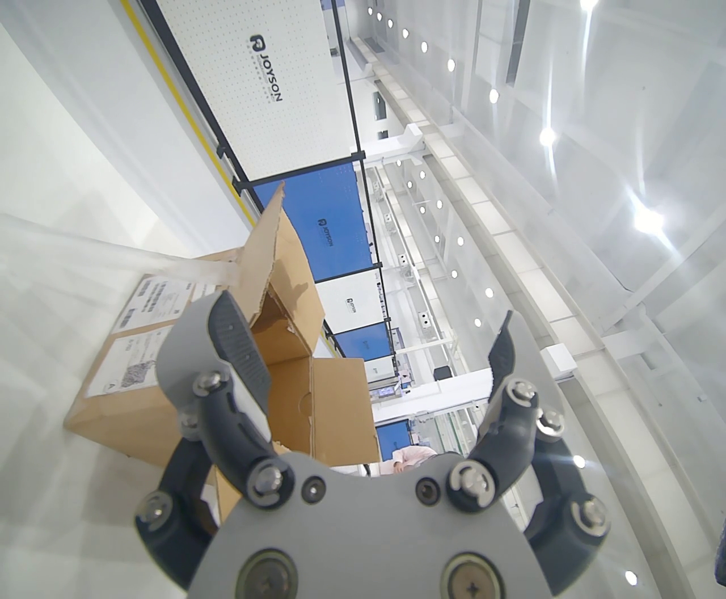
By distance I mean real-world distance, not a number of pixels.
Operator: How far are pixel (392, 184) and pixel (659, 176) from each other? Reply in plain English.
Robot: My estimate is 5.94 m.
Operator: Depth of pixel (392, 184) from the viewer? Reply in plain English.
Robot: Looks like 7.78 m.
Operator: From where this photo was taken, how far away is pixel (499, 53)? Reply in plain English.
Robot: Around 4.33 m.
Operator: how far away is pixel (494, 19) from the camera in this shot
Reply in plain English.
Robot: Depth: 4.14 m.
